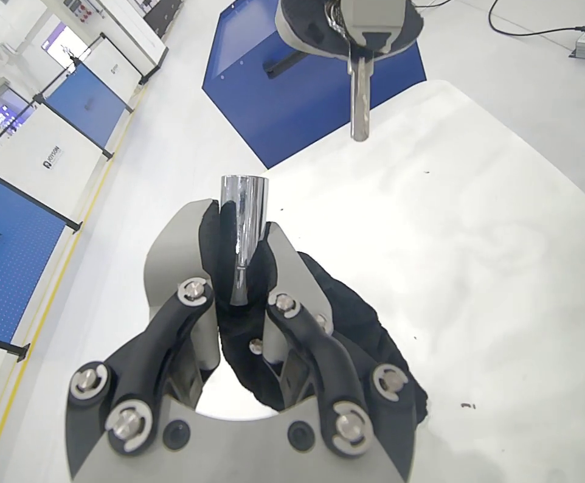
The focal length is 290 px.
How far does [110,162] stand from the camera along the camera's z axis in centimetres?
373.8

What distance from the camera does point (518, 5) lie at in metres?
1.437

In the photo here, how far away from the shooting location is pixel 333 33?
118mm

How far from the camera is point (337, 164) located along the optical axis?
0.578 metres

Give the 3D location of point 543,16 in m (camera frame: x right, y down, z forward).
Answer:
(1.140, -1.004, 1.322)

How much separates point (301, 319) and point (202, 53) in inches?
200.23

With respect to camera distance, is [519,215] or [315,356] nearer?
[315,356]

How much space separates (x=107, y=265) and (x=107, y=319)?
57.6cm

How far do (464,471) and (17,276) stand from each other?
3351 mm

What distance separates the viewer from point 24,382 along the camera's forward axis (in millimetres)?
1896

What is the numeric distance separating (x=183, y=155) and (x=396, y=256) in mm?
2476

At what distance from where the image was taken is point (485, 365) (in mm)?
315

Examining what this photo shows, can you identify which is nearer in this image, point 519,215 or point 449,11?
point 519,215

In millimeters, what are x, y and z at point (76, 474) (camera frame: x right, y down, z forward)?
(-42, 47, 50)

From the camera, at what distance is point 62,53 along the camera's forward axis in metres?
4.187

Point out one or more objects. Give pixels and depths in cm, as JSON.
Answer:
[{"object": "key", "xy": [358, 99], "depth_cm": 11.9}]

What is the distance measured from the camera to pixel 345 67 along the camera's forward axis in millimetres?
595

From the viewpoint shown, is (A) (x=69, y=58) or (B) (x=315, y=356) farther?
(A) (x=69, y=58)
